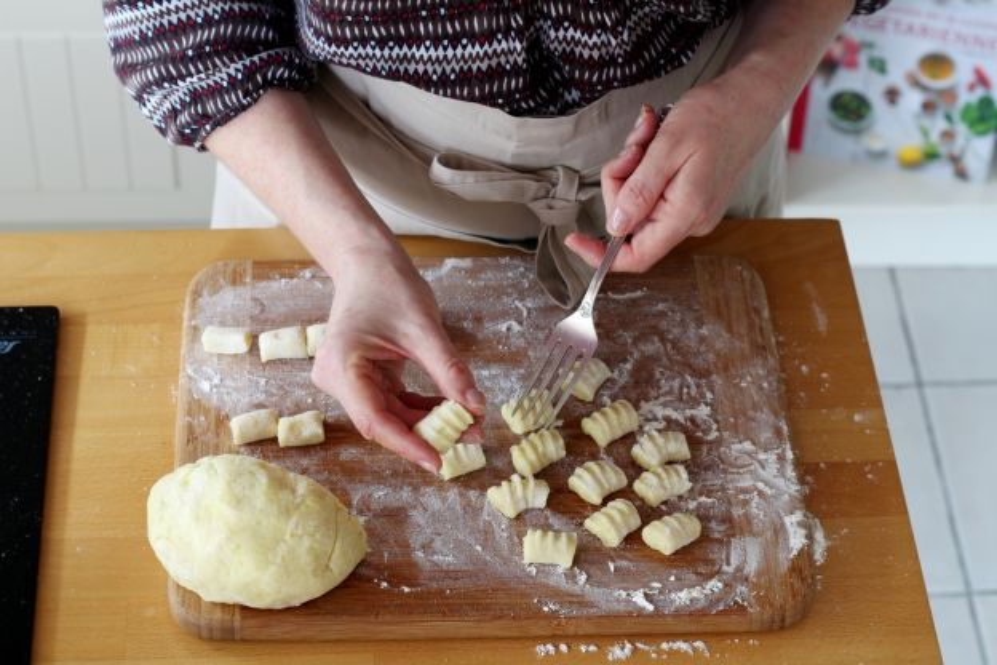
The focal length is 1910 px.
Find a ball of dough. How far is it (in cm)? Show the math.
Pixel: (251, 533)
Edge pixels: (147, 512), (363, 557)
Apparent span = √((363 − 147)² + (557 − 512)²) = 221 px
Physical span ≈ 12.6 cm
Depth = focal length × physical span / apparent span = 1910 × 12.6 / 221 = 108.9 cm
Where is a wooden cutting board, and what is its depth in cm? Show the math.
Pixel: (452, 525)
Edge pixels: (179, 438), (798, 481)
Apparent span = √((798 − 179)² + (481 − 438)²) = 620 px
Physical span ≈ 37.9 cm
Depth = focal length × physical span / apparent span = 1910 × 37.9 / 620 = 116.8 cm
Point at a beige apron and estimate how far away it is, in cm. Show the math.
Pixel: (496, 162)
Edge pixels: (218, 176), (783, 157)
Apparent span = √((783 − 218)² + (176 − 157)²) = 565 px
Physical span ≈ 37.3 cm
Depth = focal length × physical span / apparent span = 1910 × 37.3 / 565 = 126.1 cm
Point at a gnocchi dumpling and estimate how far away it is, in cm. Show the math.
Pixel: (611, 422)
Edge pixels: (585, 432), (636, 411)
Apparent span = √((636 − 585)² + (432 − 411)²) = 55 px
Physical span ≈ 3.4 cm
Depth = focal length × physical span / apparent span = 1910 × 3.4 / 55 = 118.1 cm
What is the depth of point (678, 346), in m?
1.241
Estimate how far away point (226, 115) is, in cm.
116.5
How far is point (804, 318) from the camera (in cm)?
126.9
